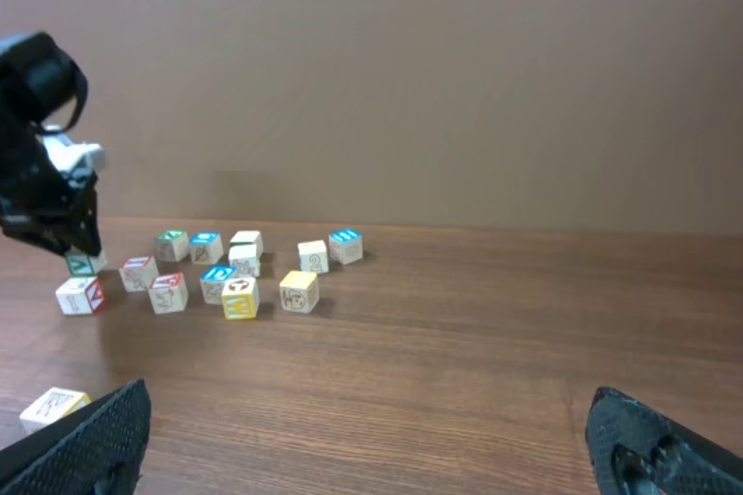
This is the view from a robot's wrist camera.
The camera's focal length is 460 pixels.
For someone standing across from the camera and looking straight back at it, is the white wooden cube at 167,287 to the left or right of the cat cube at 300,294? Format: JSON Answer: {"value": "right"}
Is the cat cube at 300,294's pixel column index in the image lower than the white wooden cube at 167,287's? Format: JSON Answer: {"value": "no"}
